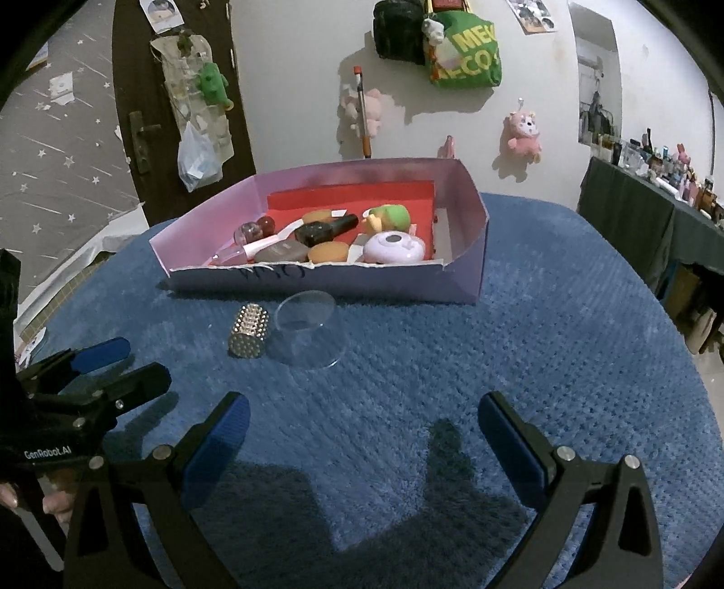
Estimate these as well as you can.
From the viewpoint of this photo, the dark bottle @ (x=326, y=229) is 28.1 cm away.
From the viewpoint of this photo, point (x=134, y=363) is 18.4 cm away.
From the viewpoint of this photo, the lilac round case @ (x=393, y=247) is 22.0 cm away.
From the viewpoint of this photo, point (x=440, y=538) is 8.5 cm away.
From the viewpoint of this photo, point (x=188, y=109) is 74.0 cm away.
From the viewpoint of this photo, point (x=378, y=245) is 22.5 cm away.
